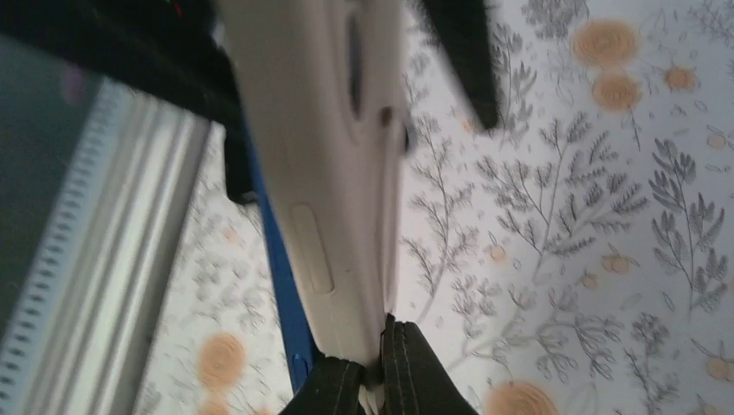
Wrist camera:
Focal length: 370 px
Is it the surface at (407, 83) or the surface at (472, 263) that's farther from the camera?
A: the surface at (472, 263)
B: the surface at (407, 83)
B
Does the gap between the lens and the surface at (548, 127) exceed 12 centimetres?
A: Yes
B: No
A
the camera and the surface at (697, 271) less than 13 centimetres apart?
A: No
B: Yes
A
